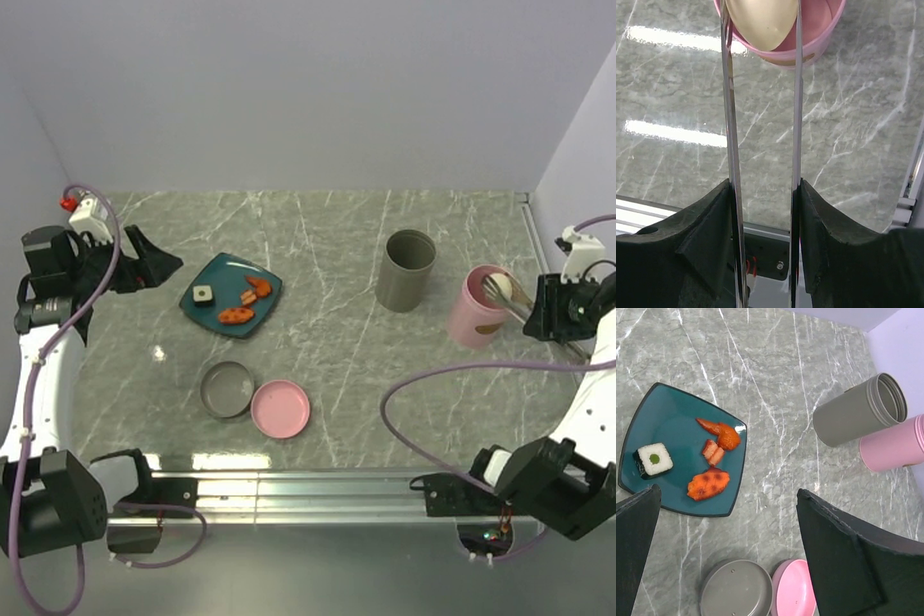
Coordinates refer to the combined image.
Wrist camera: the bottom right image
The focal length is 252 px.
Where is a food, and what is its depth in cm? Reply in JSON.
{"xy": [708, 484], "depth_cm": 37.4}
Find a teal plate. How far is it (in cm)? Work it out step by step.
Position in the image: (671, 420)
Edge pixels: (626, 431), (741, 476)
Apparent size = sqrt((741 - 626)**2 + (476 - 431)**2) = 123 px
Actual size ~ 18.9 cm
Depth = focal length * actual size / apparent size = 252 * 18.9 / 123 = 38.7 cm
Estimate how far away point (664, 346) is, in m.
0.427
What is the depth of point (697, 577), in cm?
36.4
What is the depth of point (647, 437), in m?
0.358
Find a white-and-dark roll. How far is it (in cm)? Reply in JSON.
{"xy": [654, 459], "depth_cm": 33.8}
